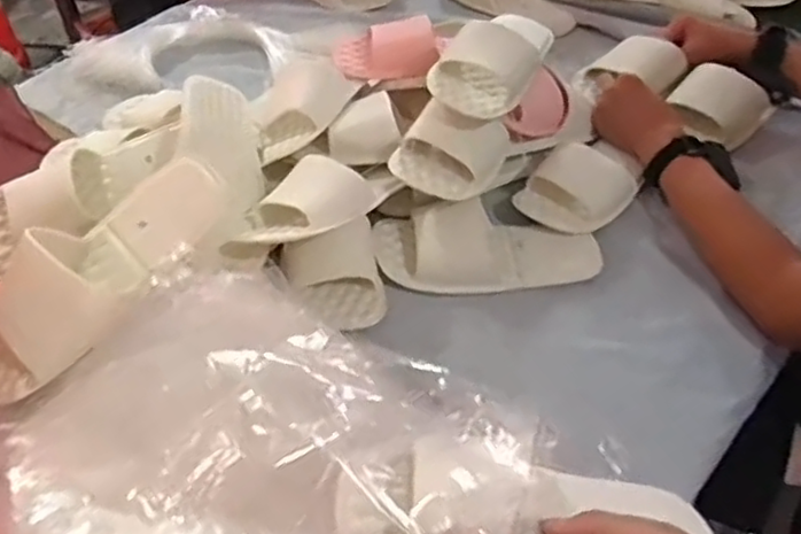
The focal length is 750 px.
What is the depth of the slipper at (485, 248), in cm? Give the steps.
Edge pixels: (376, 259), (593, 236)
Real size across the line of sight ≈ 22.5 cm
Apparent size = √((593 - 376)² + (259 - 236)²) = 218 px
Distance = focal length · real size / apparent size = 750 · 22.5 / 218 = 77.4 cm
